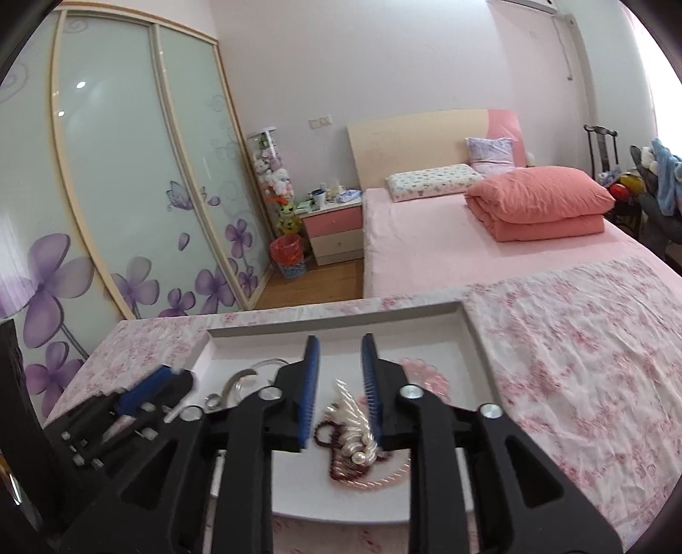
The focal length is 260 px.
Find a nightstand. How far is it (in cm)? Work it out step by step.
Pixel: (335, 227)
Edge pixels: (329, 202), (340, 261)
Size in pixels = √((340 - 329)² + (261 - 202)²) = 60 px
Real size ≈ 47.2 cm
Distance from the camera = focal length × real size / size in pixels = 260 × 47.2 / 60 = 204.5 cm
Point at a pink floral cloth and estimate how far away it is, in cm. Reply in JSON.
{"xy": [545, 322], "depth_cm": 23.2}
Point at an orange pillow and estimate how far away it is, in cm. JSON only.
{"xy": [531, 195], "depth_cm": 83.8}
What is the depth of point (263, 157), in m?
1.859
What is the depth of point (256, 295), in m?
1.948
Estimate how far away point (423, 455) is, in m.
0.049
